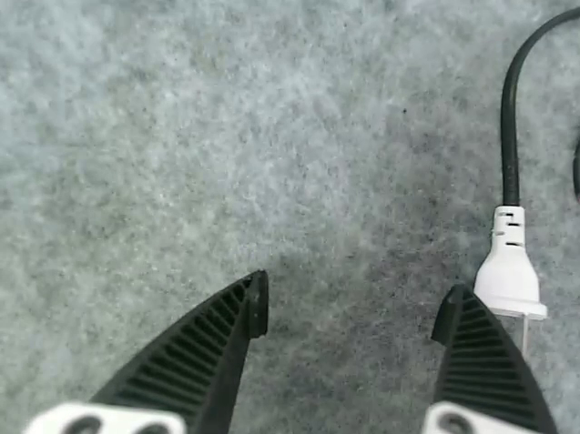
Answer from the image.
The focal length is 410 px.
Looking at this photo, is point 92,234 farther from the camera than point 563,285? Yes or no? -> No.
From where the camera stands, is point 477,115 or point 517,379 closer? -> point 517,379
Straight-line distance, point 517,379 to point 563,285, in centimeters? Round it. Just the number. -> 9
